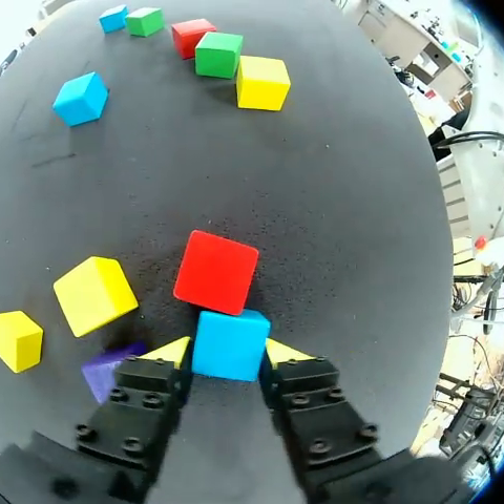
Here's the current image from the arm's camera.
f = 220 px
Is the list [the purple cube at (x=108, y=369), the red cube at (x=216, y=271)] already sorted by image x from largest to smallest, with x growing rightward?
no
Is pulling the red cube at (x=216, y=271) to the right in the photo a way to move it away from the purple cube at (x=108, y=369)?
yes
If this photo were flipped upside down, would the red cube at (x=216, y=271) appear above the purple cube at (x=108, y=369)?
no
